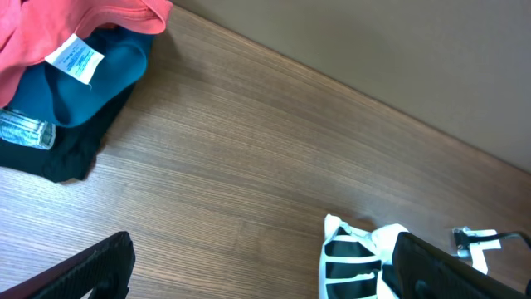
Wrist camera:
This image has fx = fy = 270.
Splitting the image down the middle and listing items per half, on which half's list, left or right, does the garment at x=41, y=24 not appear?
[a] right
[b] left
[a] right

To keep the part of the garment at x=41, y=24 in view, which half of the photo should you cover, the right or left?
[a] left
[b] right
[b] right

